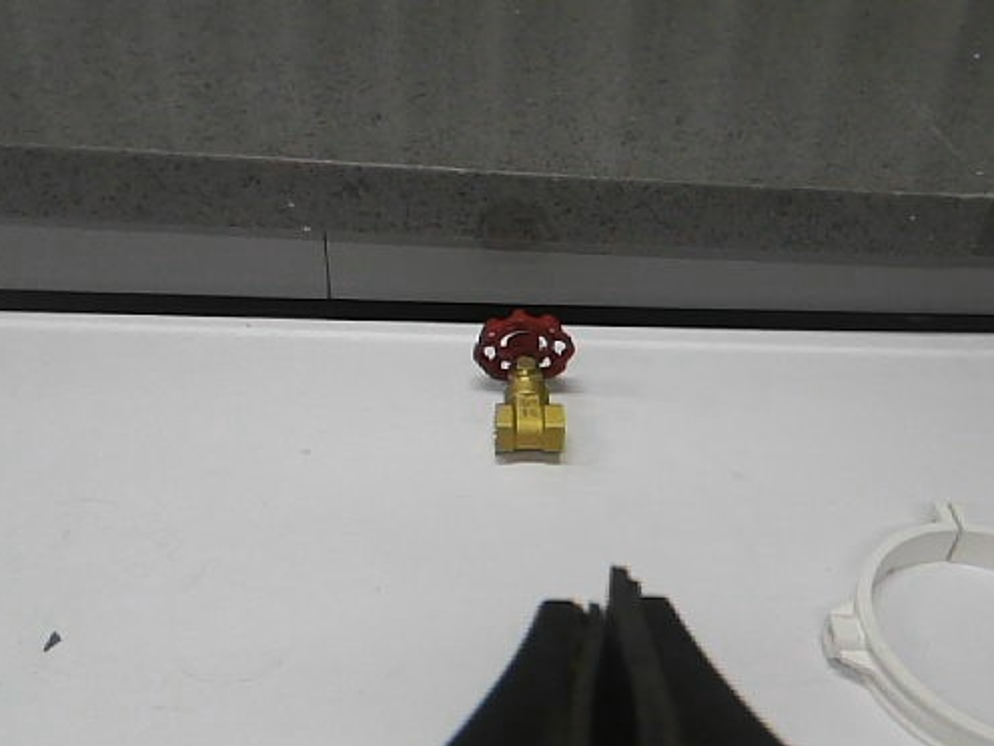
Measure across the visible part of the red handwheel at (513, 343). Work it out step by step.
Real size ~ 5.1 cm
Opposite edges: (475, 347), (570, 339)
Size in pixels = sqrt((570 - 475)**2 + (347 - 339)**2) = 95 px
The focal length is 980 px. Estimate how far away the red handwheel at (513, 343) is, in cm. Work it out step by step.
Distance from the camera = focal length * real size / size in pixels = 980 * 5.1 / 95 = 52.6 cm
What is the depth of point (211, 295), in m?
0.562
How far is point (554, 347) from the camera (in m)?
0.527
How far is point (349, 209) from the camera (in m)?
0.521
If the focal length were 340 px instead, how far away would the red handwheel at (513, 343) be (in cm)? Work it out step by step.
Distance from the camera = focal length * real size / size in pixels = 340 * 5.1 / 95 = 18.3 cm
